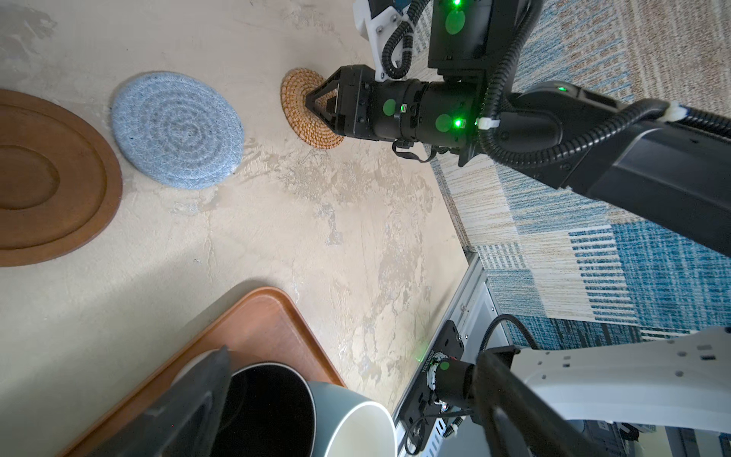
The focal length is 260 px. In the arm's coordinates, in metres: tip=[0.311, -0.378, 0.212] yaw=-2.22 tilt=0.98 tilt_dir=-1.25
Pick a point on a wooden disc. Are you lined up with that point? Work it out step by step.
Wooden disc: pixel (59, 165)
Going straight down, the gripper lands at: (213, 329)
Offset right in the image ≈ -0.117 m
Offset up in the image ≈ 0.112 m
Image right, in the arm's axes = (cos(yaw), sin(yaw)) = (cos(-2.22), sin(-2.22)) = (-0.605, -0.797)
Image up, in the arm's axes = (-sin(yaw), cos(yaw)) = (0.797, -0.605)
Move = offset right · image right + offset up · image up = -0.117 · (-0.605, -0.797) + 0.112 · (0.797, -0.605) = (0.160, 0.025) m
Goal = tip + move = (0.311, -0.378) + (0.160, 0.025) = (0.471, -0.353) m
Length of the move = √(0.160² + 0.025²) = 0.162 m
Lined up (within 0.02 m)? 0.162 ≥ 0.02, so no
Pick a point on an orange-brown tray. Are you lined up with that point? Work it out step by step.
Orange-brown tray: pixel (262, 329)
Going straight down, the gripper lands at: (213, 329)
Offset right in the image ≈ 0.048 m
Offset up in the image ≈ -0.002 m
Image right, in the arm's axes = (cos(yaw), sin(yaw)) = (cos(-2.22), sin(-2.22)) = (-0.605, -0.797)
Image up, in the arm's axes = (-sin(yaw), cos(yaw)) = (0.797, -0.605)
Move = offset right · image right + offset up · image up = 0.048 · (-0.605, -0.797) + (-0.002) · (0.797, -0.605) = (-0.031, -0.037) m
Goal = tip + move = (0.311, -0.378) + (-0.031, -0.037) = (0.280, -0.415) m
Length of the move = √((-0.031)² + (-0.037)²) = 0.048 m
Lined up (within 0.02 m)? 0.048 ≥ 0.02, so no
